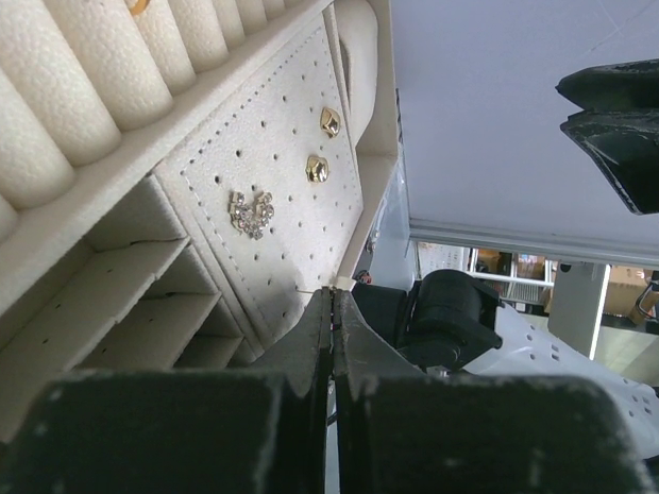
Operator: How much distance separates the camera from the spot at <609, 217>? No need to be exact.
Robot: Approximately 0.65m
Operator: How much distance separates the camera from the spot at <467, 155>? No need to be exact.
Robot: Approximately 0.64m
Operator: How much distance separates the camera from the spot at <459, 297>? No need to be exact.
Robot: Approximately 0.39m
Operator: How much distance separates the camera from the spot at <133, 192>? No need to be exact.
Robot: Approximately 0.09m
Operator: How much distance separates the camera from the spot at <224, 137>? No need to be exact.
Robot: Approximately 0.11m
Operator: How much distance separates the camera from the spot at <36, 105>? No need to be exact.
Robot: Approximately 0.07m
